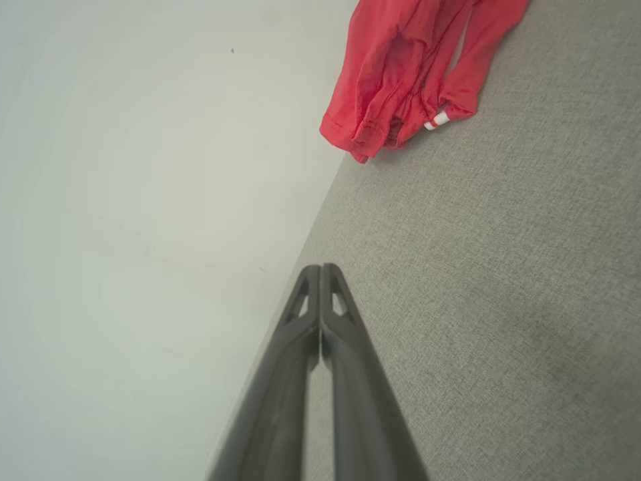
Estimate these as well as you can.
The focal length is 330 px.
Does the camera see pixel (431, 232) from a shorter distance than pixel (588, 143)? No.
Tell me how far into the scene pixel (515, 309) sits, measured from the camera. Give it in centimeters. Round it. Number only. 13
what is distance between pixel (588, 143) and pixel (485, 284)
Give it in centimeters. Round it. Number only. 7
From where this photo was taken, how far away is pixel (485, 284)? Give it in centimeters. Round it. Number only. 15
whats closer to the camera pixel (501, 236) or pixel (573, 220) pixel (573, 220)
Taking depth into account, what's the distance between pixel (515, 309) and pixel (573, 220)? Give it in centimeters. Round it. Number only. 4
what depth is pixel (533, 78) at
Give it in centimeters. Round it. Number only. 17
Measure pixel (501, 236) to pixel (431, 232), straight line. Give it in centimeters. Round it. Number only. 5
